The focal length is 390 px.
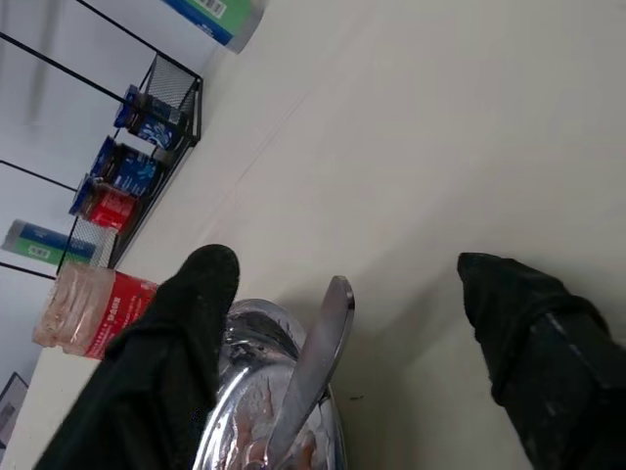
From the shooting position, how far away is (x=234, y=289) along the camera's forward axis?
0.335 ft

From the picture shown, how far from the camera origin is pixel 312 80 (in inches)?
10.54

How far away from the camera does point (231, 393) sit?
16.7 cm

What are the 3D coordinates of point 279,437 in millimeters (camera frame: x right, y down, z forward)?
(-9, 57, 110)

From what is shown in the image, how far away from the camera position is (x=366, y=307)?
0.14 m

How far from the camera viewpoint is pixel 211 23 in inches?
16.66

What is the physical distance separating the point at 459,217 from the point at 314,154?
11.8 cm

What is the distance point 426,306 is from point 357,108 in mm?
124

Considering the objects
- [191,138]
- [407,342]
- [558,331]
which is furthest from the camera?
[191,138]

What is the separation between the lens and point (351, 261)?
0.16 m

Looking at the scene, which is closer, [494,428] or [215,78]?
[494,428]

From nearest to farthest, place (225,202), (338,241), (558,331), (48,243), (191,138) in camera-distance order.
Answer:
(558,331), (338,241), (225,202), (191,138), (48,243)

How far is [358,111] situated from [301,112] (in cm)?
7.0

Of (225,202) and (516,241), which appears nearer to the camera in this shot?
(516,241)

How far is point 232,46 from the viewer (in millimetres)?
450

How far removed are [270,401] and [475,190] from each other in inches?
4.26

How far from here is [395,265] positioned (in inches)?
5.35

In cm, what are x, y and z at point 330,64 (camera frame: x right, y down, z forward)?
(1.3, -11.5, 25.5)

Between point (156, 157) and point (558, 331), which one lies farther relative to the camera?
point (156, 157)

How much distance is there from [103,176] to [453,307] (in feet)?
1.69

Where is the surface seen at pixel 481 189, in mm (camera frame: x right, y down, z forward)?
(54, -15, 123)

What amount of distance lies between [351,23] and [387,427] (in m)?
0.24

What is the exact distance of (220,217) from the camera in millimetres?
304
